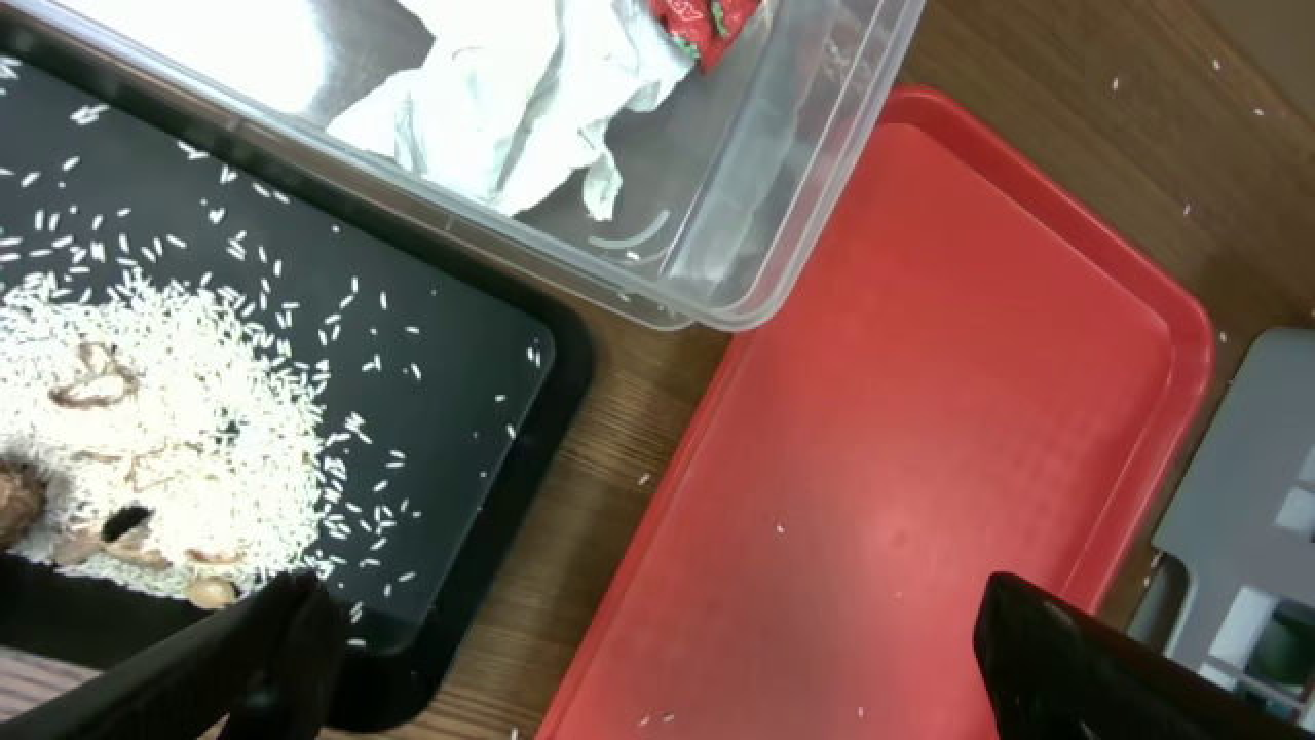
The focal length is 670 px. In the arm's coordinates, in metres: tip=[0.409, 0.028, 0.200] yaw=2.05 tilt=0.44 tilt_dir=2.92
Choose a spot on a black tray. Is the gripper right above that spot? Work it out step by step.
Black tray: pixel (79, 619)
Spot straight below the gripper: (517, 391)
Offset right in the picture ≈ -0.165 m
Offset up in the picture ≈ -0.082 m
Picture right, in the arm's axes = (cos(yaw), sin(yaw)) = (cos(2.05), sin(2.05)) = (-0.461, 0.887)
Picture up, in the arm's axes = (-sin(yaw), cos(yaw)) = (-0.887, -0.461)
Move = offset right * picture right + offset up * picture up = -0.165 * (-0.461, 0.887) + (-0.082) * (-0.887, -0.461) = (0.149, -0.109) m
Target = tip + move = (0.409, 0.028) + (0.149, -0.109) = (0.558, -0.081) m
Distance to move = sqrt(0.149^2 + (-0.109)^2) = 0.185 m
Lined up (within 0.02 m)? 0.185 >= 0.02, so no
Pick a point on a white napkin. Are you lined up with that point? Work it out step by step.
White napkin: pixel (490, 120)
Spot straight below the gripper: (517, 391)
Offset right in the picture ≈ -0.012 m
Offset up in the picture ≈ 0.105 m
Picture right, in the arm's axes = (cos(yaw), sin(yaw)) = (cos(2.05), sin(2.05)) = (-0.461, 0.887)
Picture up, in the arm's axes = (-sin(yaw), cos(yaw)) = (-0.887, -0.461)
Move = offset right * picture right + offset up * picture up = -0.012 * (-0.461, 0.887) + 0.105 * (-0.887, -0.461) = (-0.088, -0.059) m
Target = tip + move = (0.409, 0.028) + (-0.088, -0.059) = (0.321, -0.031) m
Distance to move = sqrt((-0.088)^2 + (-0.059)^2) = 0.106 m
Lined up (within 0.02 m)? 0.106 >= 0.02, so no
